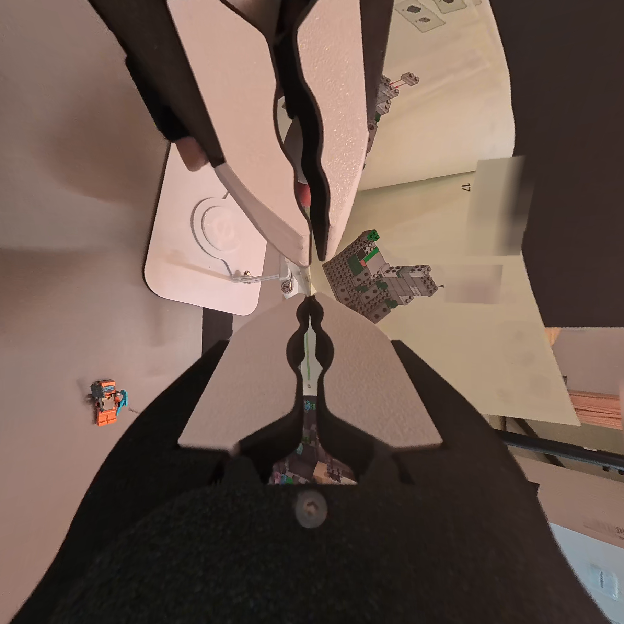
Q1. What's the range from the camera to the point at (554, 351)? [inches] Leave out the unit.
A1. 149.7

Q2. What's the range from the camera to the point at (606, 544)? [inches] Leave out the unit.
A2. 118.1

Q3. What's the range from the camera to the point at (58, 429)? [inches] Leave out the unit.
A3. 10.3

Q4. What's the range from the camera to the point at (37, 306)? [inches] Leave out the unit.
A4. 10.0

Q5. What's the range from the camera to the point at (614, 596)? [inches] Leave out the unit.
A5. 115.5

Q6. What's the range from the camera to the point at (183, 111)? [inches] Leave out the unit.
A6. 3.4

